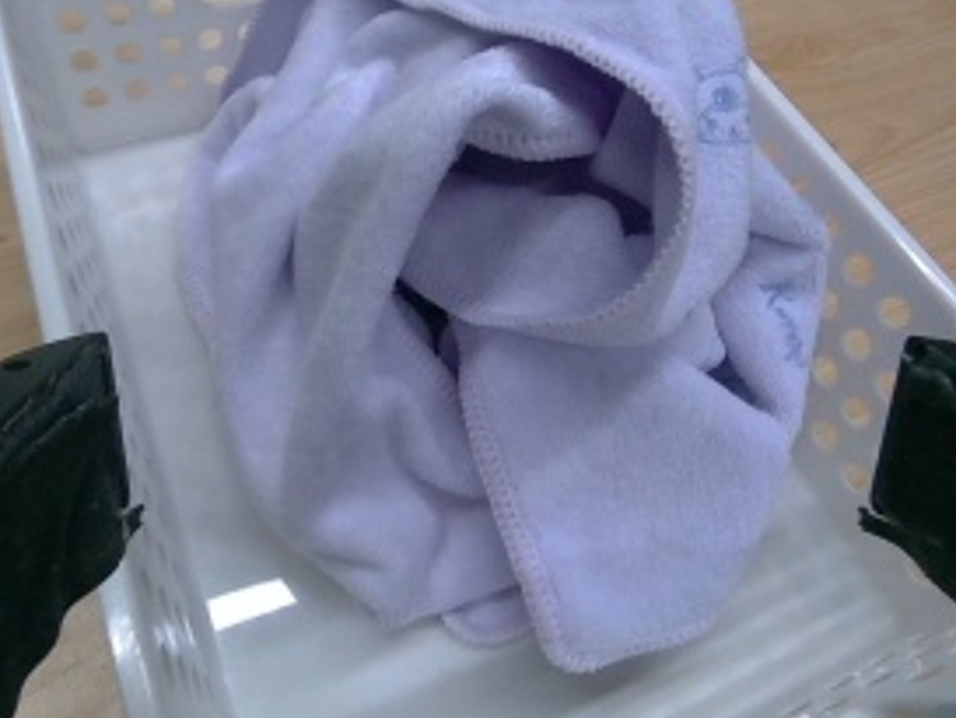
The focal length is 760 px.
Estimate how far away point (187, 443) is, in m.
0.23
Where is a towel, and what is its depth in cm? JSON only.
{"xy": [506, 250], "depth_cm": 19.0}
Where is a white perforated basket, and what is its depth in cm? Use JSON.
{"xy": [267, 681], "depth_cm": 20.1}
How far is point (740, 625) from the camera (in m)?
0.22
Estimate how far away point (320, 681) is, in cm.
20.2
